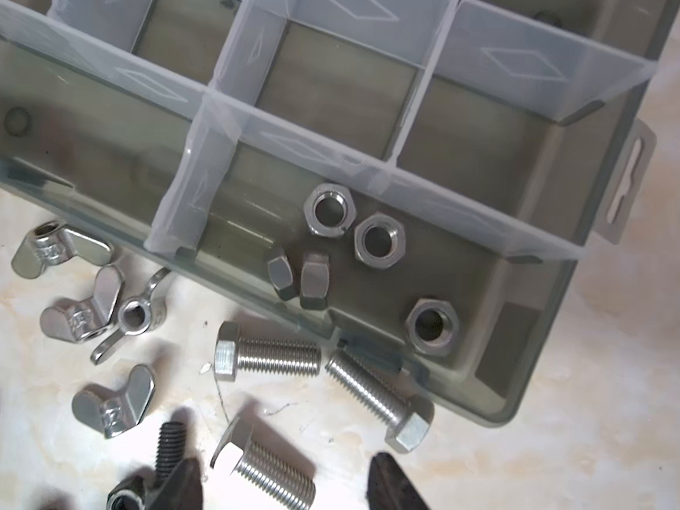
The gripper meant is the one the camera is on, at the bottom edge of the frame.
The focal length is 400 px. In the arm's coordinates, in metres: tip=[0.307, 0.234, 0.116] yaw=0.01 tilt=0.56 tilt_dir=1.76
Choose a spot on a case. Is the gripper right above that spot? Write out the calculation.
Case: at (529, 355)
Spot straight below the gripper: (313, 387)
Offset right in the image ≈ 0.084 m
Offset up in the image ≈ 0.022 m
Image right, in the arm's axes = (cos(yaw), sin(yaw)) = (cos(0.01), sin(0.01)) = (1.000, 0.010)
Image up, in the arm's axes = (-sin(yaw), cos(yaw)) = (-0.010, 1.000)
Move = offset right × image right + offset up × image up = 0.084 × (1.000, 0.010) + 0.022 × (-0.010, 1.000) = (0.084, 0.023) m
New position = tip + move = (0.307, 0.234) + (0.084, 0.023) = (0.391, 0.257) m
Distance to move = √(0.084² + 0.023²) = 0.087 m
Lined up (within 0.02 m)? 0.087 ≥ 0.02, so no
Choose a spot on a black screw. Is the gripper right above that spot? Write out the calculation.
Black screw: at (170, 447)
Spot straight below the gripper: (313, 387)
Offset right in the image ≈ -0.069 m
Offset up in the image ≈ -0.027 m
Image right, in the arm's axes = (cos(yaw), sin(yaw)) = (cos(0.01), sin(0.01)) = (1.000, 0.010)
Image up, in the arm's axes = (-sin(yaw), cos(yaw)) = (-0.010, 1.000)
Move = offset right × image right + offset up × image up = -0.069 × (1.000, 0.010) + (-0.027) × (-0.010, 1.000) = (-0.069, -0.028) m
New position = tip + move = (0.307, 0.234) + (-0.069, -0.028) = (0.238, 0.206) m
Distance to move = √((-0.069)² + (-0.028)²) = 0.074 m
Lined up (within 0.02 m)? 0.074 ≥ 0.02, so no
